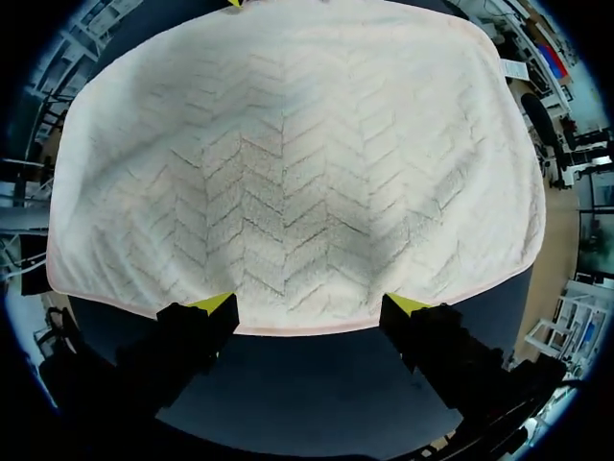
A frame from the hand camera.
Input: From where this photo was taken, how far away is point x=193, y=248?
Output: 11.8 cm
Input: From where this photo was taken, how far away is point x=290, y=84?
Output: 11.5 cm
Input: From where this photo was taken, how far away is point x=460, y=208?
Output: 11.7 cm
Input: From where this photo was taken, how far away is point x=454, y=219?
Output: 11.7 cm
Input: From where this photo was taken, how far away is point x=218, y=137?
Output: 11.6 cm
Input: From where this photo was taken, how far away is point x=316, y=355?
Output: 12.6 cm
